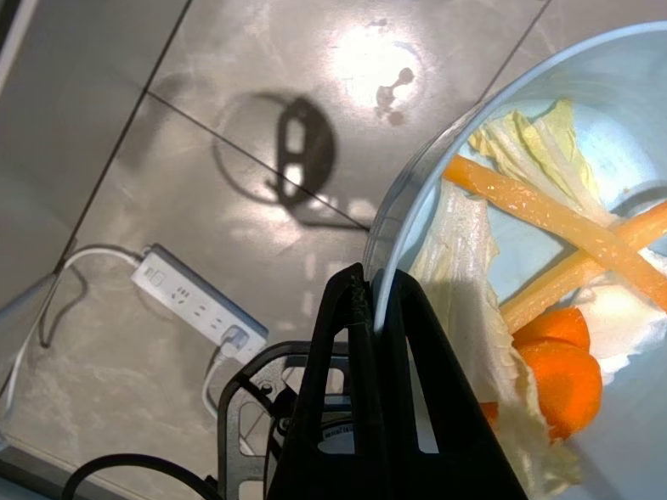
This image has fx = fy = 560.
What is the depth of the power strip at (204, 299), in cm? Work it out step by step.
True size ≈ 6.2 cm
Endpoints: (187, 322), (214, 288)
Size in pixels = √((214 - 187)² + (322 - 288)²) = 43 px
Depth = focal length · true size / size in pixels = 560 · 6.2 / 43 = 80.7 cm
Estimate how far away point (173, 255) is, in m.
0.80
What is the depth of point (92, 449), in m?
0.93
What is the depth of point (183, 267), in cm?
79.3
